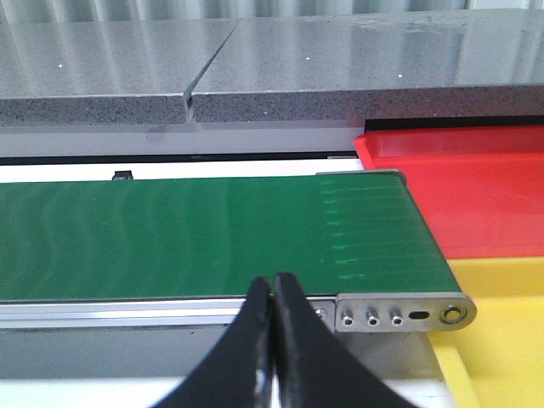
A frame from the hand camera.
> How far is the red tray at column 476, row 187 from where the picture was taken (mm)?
481
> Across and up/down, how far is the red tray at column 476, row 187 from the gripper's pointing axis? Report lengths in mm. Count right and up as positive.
230, -90
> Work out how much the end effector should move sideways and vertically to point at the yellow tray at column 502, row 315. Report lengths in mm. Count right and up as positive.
171, -126
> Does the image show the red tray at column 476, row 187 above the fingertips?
yes
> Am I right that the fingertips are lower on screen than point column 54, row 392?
no
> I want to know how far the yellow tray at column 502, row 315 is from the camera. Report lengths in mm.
318
